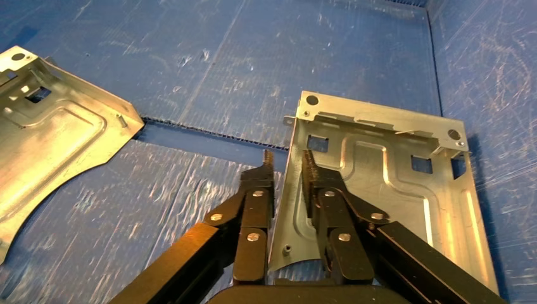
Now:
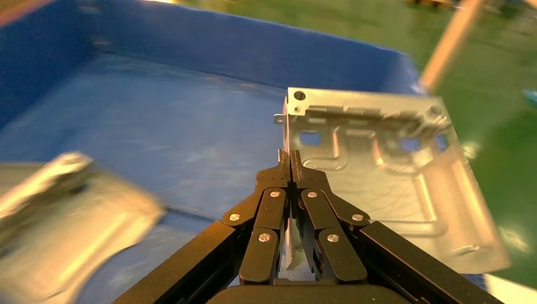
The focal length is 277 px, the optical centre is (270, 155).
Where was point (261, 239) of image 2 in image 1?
on the gripper
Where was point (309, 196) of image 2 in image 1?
on the gripper
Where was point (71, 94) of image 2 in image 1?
out of view
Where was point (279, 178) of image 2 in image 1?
on the gripper
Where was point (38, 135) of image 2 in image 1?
out of view
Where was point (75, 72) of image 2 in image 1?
out of view
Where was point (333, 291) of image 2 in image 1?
on the gripper
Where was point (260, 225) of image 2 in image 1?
on the gripper
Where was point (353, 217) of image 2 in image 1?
on the gripper
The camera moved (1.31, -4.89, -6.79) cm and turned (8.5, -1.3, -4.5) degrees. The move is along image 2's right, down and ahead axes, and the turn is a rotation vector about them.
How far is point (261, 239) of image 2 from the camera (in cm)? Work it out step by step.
In image 1: it moves with the camera, so can't triangulate
Estimated depth: about 8.7 cm
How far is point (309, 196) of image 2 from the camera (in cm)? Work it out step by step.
In image 1: it moves with the camera, so can't triangulate
Estimated depth: about 11.2 cm
